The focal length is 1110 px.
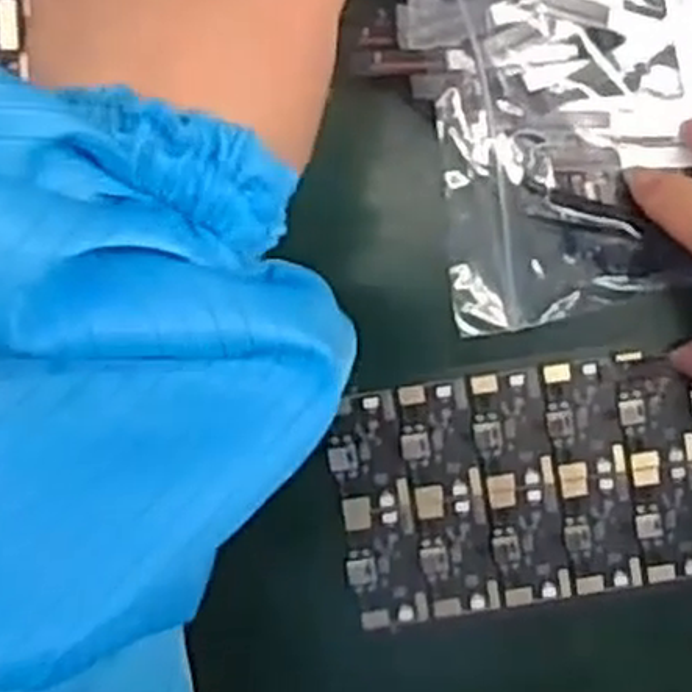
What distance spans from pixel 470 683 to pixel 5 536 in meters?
0.229

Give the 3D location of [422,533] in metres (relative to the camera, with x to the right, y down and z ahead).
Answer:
(0.024, 0.058, 0.343)

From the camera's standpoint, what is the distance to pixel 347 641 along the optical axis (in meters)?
0.403

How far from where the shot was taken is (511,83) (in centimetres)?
31.5

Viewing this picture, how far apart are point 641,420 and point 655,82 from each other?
0.102 metres

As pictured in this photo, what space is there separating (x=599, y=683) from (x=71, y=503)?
0.786 feet

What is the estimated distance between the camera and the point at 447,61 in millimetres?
317

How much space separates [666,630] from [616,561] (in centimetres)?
6.9

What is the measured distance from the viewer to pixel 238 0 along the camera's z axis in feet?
0.849

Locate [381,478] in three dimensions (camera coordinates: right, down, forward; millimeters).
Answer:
(12, 41, 344)

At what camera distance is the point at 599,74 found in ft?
1.038

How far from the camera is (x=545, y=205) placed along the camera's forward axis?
310 mm

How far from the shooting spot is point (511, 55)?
0.315 m

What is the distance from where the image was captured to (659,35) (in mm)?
316

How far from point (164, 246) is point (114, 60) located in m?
0.048

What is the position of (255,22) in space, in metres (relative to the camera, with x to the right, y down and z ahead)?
(-0.019, -0.073, 0.257)

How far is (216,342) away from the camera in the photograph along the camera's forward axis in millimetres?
221

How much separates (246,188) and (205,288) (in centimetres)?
3.6
